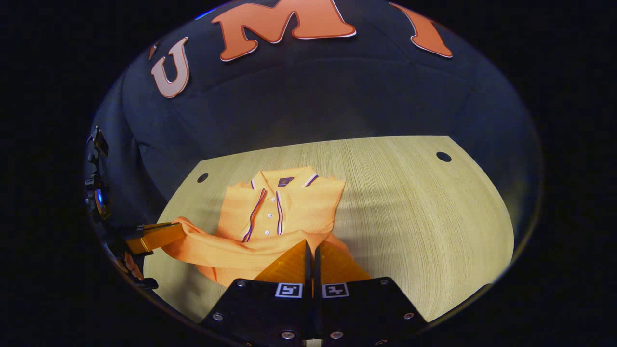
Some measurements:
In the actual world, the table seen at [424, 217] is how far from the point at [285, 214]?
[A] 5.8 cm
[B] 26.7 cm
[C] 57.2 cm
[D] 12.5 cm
B
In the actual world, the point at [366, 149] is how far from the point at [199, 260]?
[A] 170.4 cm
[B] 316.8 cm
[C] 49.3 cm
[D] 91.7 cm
C
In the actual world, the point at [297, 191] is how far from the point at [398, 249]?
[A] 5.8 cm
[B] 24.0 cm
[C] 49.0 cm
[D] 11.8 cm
B
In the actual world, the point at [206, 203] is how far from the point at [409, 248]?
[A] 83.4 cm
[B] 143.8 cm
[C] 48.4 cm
C
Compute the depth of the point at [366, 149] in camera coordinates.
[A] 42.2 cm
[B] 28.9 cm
A
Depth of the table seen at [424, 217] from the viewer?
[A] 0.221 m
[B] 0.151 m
A
